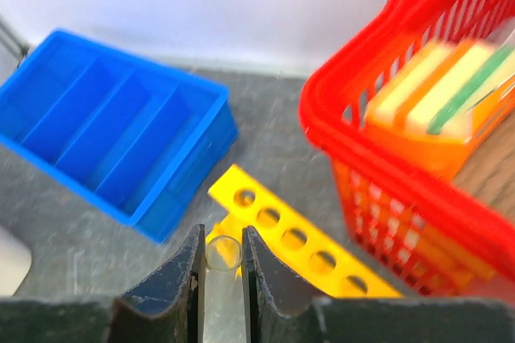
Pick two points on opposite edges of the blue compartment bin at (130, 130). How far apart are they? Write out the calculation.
Physical size ~ 19.5 cm
Opposite edges: (66, 185), (148, 61)
Size in pixels = sqrt((148 - 66)**2 + (185 - 61)**2) = 149 px
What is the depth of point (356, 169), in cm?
17.9
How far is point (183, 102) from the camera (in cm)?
48.7
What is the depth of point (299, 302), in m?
0.073
